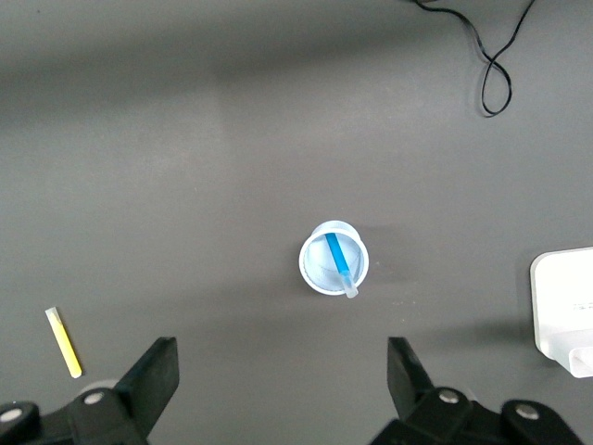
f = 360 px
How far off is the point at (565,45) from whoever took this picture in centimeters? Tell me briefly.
It's roughly 49 cm from the lens.
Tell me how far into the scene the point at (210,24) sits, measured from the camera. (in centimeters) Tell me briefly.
The depth is 53 cm.
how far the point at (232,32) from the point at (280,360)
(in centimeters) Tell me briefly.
approx 52 cm
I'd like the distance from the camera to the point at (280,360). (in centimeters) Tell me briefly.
Its depth is about 61 cm.
